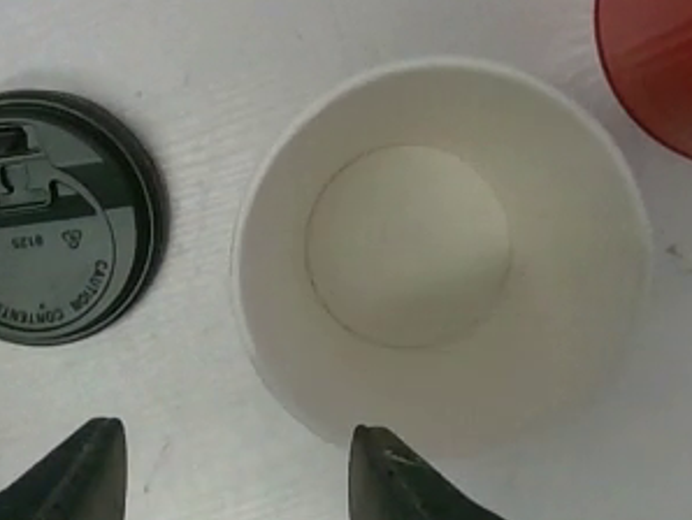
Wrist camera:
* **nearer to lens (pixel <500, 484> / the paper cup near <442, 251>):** The paper cup near <442, 251>.
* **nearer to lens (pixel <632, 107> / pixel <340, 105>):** Pixel <340, 105>.
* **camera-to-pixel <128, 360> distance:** 330 millimeters.
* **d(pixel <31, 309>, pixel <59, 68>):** 87 millimeters.
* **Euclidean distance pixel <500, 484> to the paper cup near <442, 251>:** 98 millimeters.
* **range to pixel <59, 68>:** 322 millimeters.
